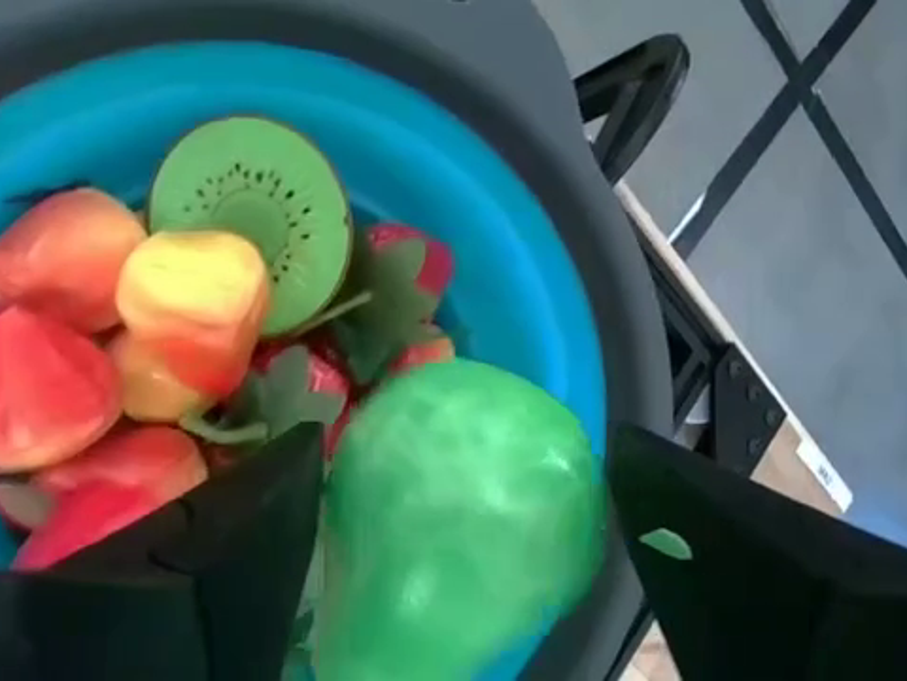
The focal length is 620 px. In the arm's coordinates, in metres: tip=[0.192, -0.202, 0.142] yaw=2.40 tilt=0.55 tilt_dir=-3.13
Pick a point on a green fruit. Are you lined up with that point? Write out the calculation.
Green fruit: pixel (456, 511)
Where the gripper would land: (470, 447)
Error right in the picture: about -0.009 m
Error up in the picture: about -0.007 m
Picture right, in the arm's axes = (cos(yaw), sin(yaw)) = (cos(2.40), sin(2.40)) = (-0.737, 0.675)
Picture up, in the arm's axes = (-sin(yaw), cos(yaw)) = (-0.675, -0.737)
Move = error right * picture right + error up * picture up = -0.009 * (-0.737, 0.675) + (-0.007) * (-0.675, -0.737) = (0.011, -0.001) m
New position = tip + move = (0.192, -0.202) + (0.011, -0.001) = (0.203, -0.203) m
Distance to move = sqrt(0.011^2 + (-0.001)^2) = 0.011 m
Lined up (within 0.02 m)? 0.011 < 0.02, so yes
